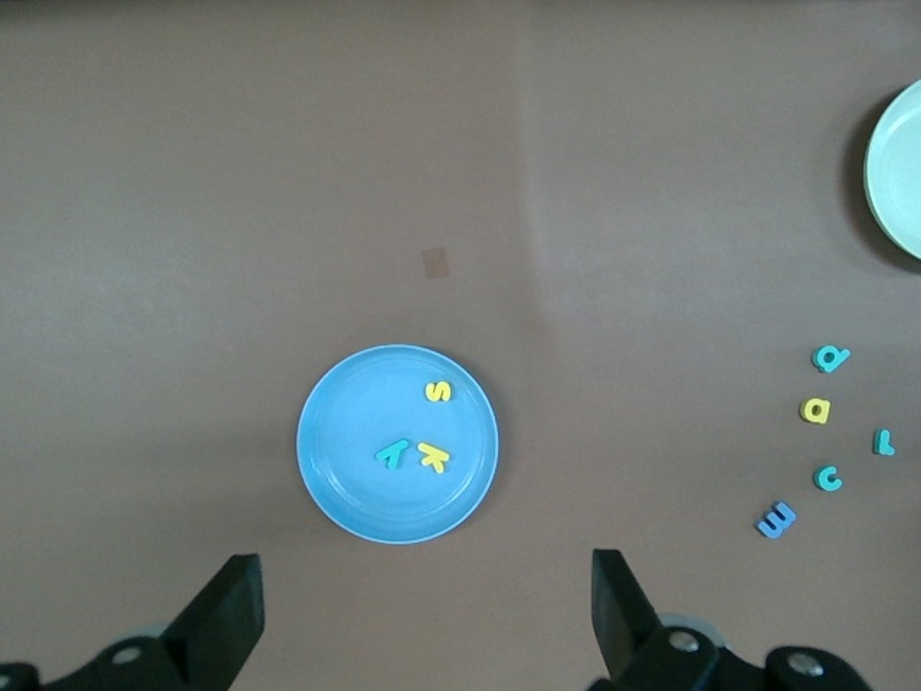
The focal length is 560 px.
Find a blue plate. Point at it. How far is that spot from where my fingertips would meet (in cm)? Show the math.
Where the fingertips would meet: at (430, 562), depth ≈ 16.4 cm
Blue plate: at (369, 413), depth ≈ 56.5 cm
Forward = object depth - fingertip depth = 56.5 - 16.4 = 40.1 cm
Right of the fingertips ≈ -8.7 cm
Down from the fingertips ≈ 0.1 cm
Total distance = √(forward² + right² + down²) = √(40.1² + (-8.7)² + 0.1²) = 41.0 cm
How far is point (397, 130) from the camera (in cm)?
56.3
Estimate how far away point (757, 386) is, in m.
0.572
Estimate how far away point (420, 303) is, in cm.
56.8
